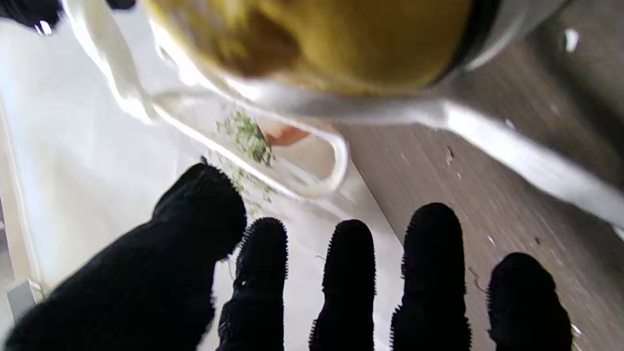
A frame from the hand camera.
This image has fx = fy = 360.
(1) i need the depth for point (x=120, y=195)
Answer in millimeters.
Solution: roughly 600 mm
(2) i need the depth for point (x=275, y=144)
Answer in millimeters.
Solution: roughly 583 mm
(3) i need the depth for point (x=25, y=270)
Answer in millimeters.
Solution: roughly 585 mm
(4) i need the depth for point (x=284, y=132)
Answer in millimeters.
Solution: roughly 586 mm
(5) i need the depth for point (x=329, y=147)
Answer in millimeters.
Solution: roughly 567 mm
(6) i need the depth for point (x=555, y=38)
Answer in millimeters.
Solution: roughly 73 mm
